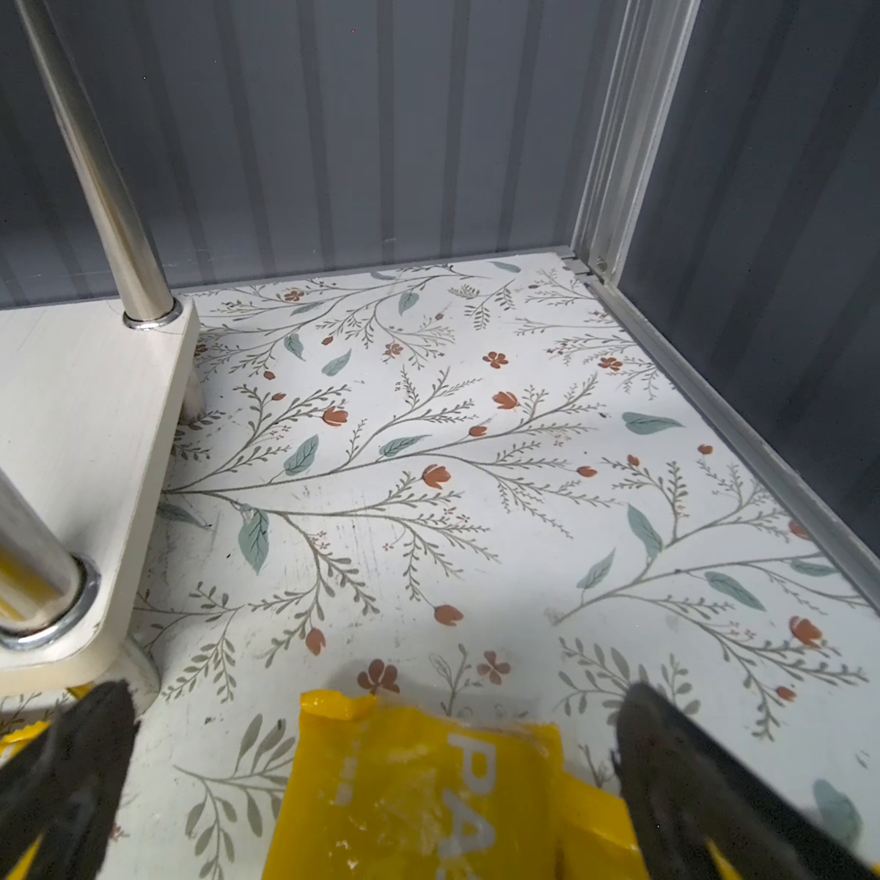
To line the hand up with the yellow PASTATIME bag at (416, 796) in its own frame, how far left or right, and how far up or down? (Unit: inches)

0.6 inches right, then 2.8 inches down.

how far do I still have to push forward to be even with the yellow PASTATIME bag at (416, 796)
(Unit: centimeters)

Approximately 2.4 centimeters.

